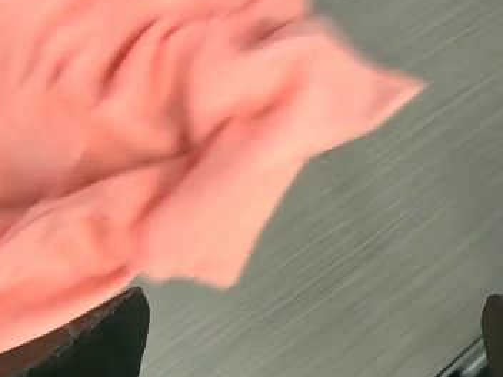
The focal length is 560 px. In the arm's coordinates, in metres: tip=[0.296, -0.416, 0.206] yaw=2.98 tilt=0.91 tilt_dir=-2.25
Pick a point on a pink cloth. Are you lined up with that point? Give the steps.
Pink cloth: pixel (107, 102)
Where the gripper would land if it went straight down: (146, 236)
Offset right in the image ≈ -0.017 m
Offset up in the image ≈ 0.067 m
Image right, in the arm's axes = (cos(yaw), sin(yaw)) = (cos(2.98), sin(2.98)) = (-0.987, 0.161)
Image up, in the arm's axes = (-sin(yaw), cos(yaw)) = (-0.161, -0.987)
Move = offset right · image right + offset up · image up = -0.017 · (-0.987, 0.161) + 0.067 · (-0.161, -0.987) = (0.006, -0.069) m
Goal = tip + move = (0.296, -0.416) + (0.006, -0.069) = (0.302, -0.485) m
Distance to move = √(0.006² + (-0.069)²) = 0.069 m
Lined up (within 0.02 m)? 0.069 ≥ 0.02, so no
